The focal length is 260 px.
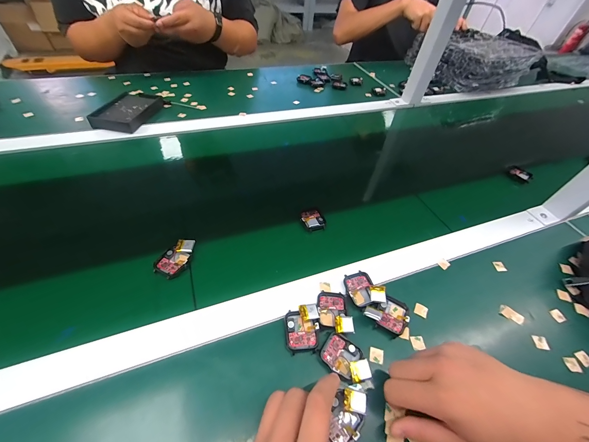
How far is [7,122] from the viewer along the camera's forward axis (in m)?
0.529

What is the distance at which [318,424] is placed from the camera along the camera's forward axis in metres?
0.189

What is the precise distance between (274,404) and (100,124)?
597mm

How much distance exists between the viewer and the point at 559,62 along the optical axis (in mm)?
1152

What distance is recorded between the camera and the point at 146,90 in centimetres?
65.7

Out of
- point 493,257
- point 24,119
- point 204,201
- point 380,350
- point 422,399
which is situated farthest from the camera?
point 204,201

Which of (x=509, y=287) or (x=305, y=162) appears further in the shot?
(x=305, y=162)

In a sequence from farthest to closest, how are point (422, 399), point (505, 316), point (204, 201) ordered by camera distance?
1. point (204, 201)
2. point (505, 316)
3. point (422, 399)

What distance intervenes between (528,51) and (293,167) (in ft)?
2.779

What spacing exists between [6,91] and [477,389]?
1.005m

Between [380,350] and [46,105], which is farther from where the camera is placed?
[46,105]

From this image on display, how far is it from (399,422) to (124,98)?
0.753 m

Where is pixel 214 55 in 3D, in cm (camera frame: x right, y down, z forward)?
(-26.8, -55.6, 86.0)

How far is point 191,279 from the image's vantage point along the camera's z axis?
0.340 m

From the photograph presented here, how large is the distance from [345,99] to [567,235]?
58.9cm

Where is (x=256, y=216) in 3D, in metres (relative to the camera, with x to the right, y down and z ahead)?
(-0.166, -0.020, 1.115)

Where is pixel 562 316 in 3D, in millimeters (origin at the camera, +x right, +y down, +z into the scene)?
(363, 128, 346)

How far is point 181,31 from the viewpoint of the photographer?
654mm

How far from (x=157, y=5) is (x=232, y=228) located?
741 mm

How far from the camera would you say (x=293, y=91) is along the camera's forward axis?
0.735 meters

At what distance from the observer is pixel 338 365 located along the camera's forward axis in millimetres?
277

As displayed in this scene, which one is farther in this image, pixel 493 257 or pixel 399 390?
pixel 493 257

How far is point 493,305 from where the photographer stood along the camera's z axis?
1.140 ft
